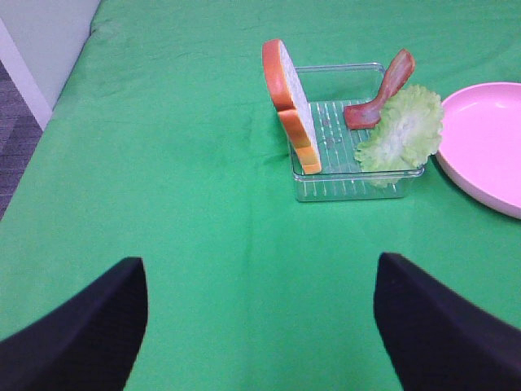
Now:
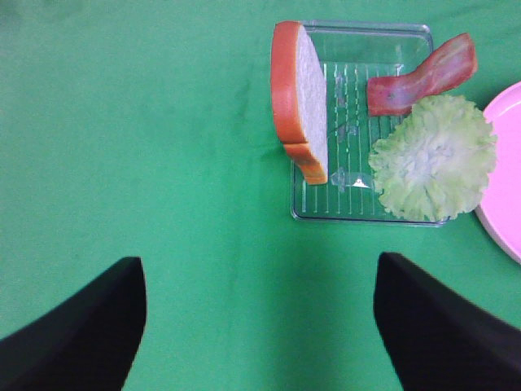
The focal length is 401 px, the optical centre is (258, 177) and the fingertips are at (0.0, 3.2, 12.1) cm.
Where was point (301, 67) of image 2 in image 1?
[285, 64]
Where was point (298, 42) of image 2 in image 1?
[280, 49]
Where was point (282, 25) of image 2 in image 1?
[268, 42]
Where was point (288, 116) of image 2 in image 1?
[280, 93]
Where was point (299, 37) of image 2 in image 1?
[281, 47]
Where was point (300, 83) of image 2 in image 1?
[285, 70]
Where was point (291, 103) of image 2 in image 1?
[281, 84]
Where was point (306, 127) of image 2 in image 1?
[294, 99]
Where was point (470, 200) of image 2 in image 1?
[434, 145]
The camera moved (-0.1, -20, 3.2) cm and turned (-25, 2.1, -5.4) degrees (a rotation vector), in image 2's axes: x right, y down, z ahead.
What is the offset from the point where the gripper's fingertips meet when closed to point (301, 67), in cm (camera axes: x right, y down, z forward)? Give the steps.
Same point in image 1: (285, 64)
Lens distortion: small
Without the rotation = (285, 64) rotated by (25, -2.1, 5.4) degrees = (298, -164)
Parallax in y = -164 - 67 = -231 px
Pixels from centre = -164 - 177 = -341 px
Depth = (focal length * move down - pixels from centre * move ahead) / parallax = (401 * (-20) - (-341) * 3.2) / (-231) = (-8020 - (-1091.2)) / (-231) = -6928.8 / (-231) = 30.0 cm
Right of the camera = (x - centre x) * depth / focal length = (301 - 258) * 30.0 / 401 = 3.2 cm
Down from the camera = (y - centre y) * depth / focal length = (67 - 177) * 30.0 / 401 = -8.2 cm
From the fingertips = (right, down, depth) - fingertips = (3.2, -8.2, 30.0) - (0.0, 3.2, 12.1) = (3.2, -11.4, 17.9) cm
Between the fingers? no
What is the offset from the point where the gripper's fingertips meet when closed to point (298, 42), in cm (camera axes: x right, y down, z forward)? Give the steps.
Same point in image 1: (280, 49)
Lens distortion: small
Without the rotation = (280, 49) rotated by (25, -2.1, 5.4) degrees = (295, -189)
Parallax in y = -189 - 42 = -231 px
Pixels from centre = -189 - 177 = -366 px
Depth = (focal length * move down - pixels from centre * move ahead) / parallax = (401 * (-20) - (-366) * 3.2) / (-231) = (-8020 - (-1171.2)) / (-231) = -6848.8 / (-231) = 29.6 cm
Right of the camera = (x - centre x) * depth / focal length = (298 - 258) * 29.6 / 401 = 3.0 cm
Down from the camera = (y - centre y) * depth / focal length = (42 - 177) * 29.6 / 401 = -10.0 cm
From the fingertips = (right, down, depth) - fingertips = (3.0, -10.0, 29.6) - (0.0, 3.2, 12.1) = (3.0, -13.2, 17.5) cm
Between the fingers? no
